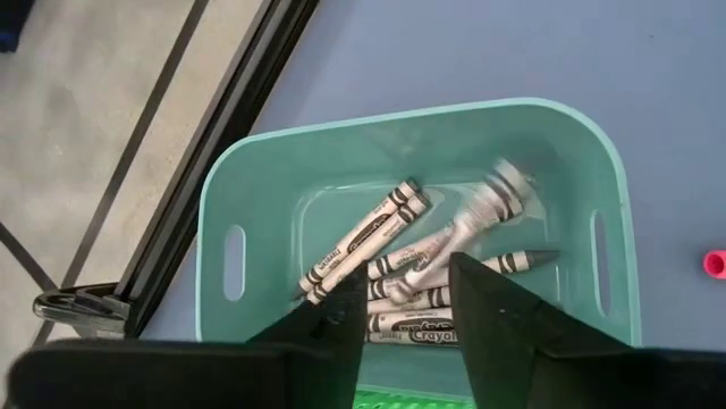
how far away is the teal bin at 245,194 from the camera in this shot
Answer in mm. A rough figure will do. approx. 168 millimeters
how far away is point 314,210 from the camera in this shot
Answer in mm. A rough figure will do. approx. 201 millimeters
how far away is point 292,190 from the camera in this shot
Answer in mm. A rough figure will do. approx. 190 millimeters
